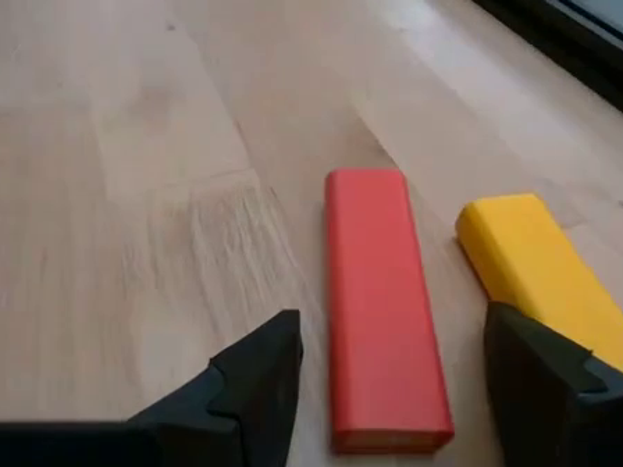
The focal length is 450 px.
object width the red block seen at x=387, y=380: 0.8 in
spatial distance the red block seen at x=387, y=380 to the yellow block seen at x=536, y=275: 1.8 in
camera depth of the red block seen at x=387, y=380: 3.5 in
